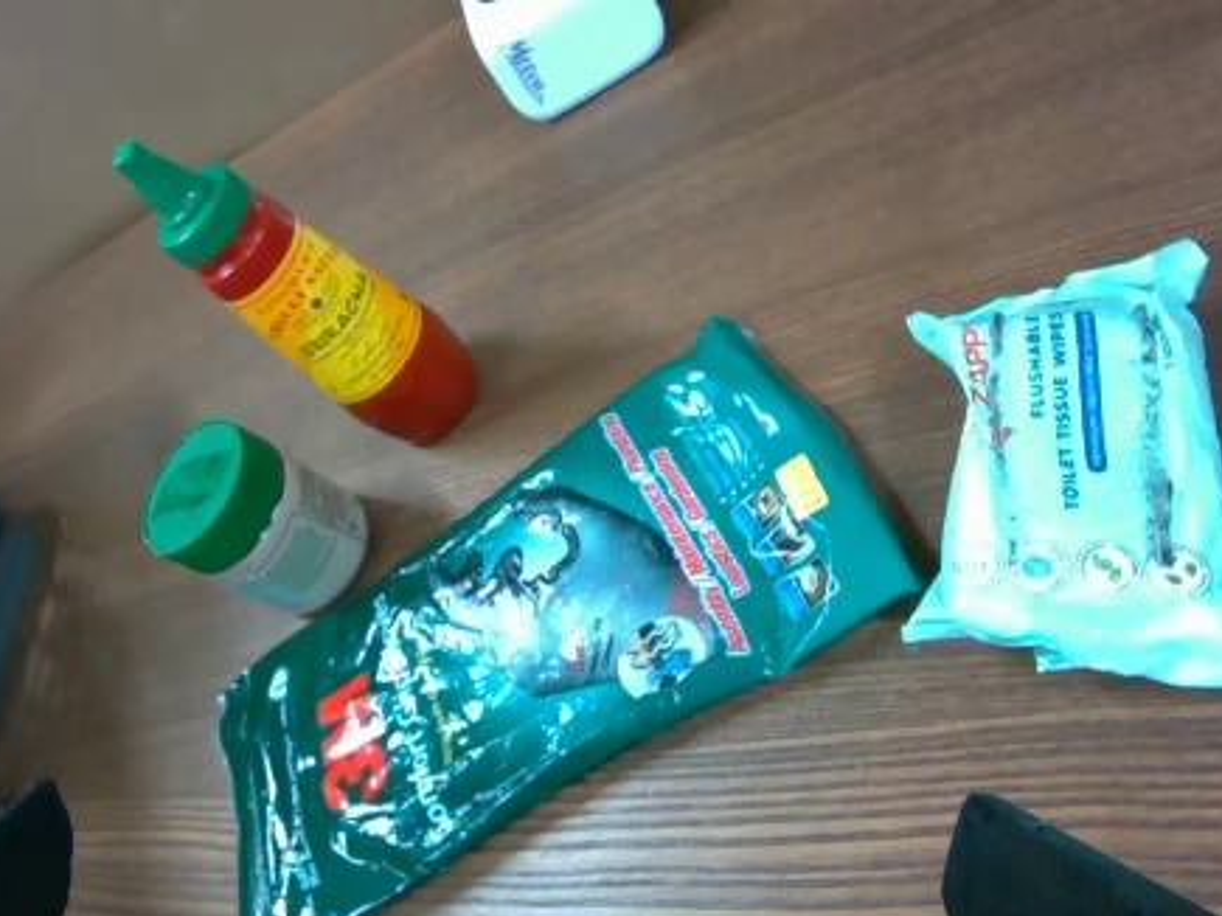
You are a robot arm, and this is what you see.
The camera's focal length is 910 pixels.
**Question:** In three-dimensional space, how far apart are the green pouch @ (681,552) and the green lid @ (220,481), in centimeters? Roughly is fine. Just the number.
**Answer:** 19

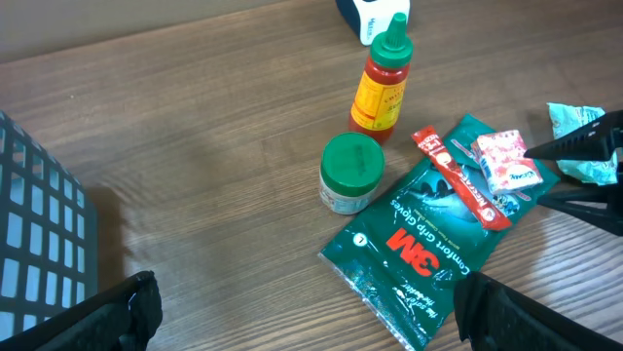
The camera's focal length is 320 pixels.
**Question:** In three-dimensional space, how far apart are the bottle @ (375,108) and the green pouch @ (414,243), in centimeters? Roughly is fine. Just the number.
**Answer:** 16

